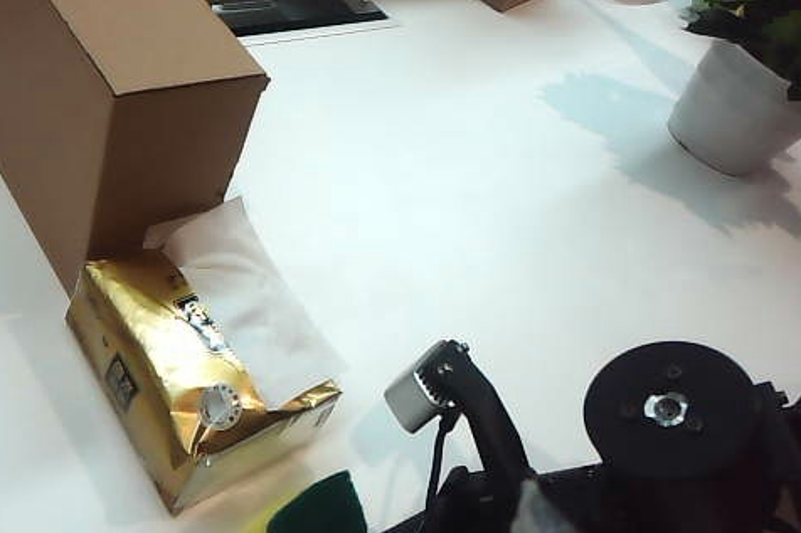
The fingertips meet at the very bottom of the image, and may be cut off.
Determine the axial distance between the fingertips and the tissue pack at pixel (201, 426). In cm, please. Roughly is fine. Don't use digits. Answer: Twenty-two centimetres
Say whether the arm needs to shift left or right to align with the brown cardboard box at pixel (106, 93). Answer: Left
Where's the tissue pack at pixel (201, 426) relative to the claw, left or right? Answer: Left
How far away along the pointing direction is the brown cardboard box at pixel (106, 93) from the gripper fingertips? In cm, please. Roughly is fine. Don't use digits. Answer: Twenty-eight centimetres
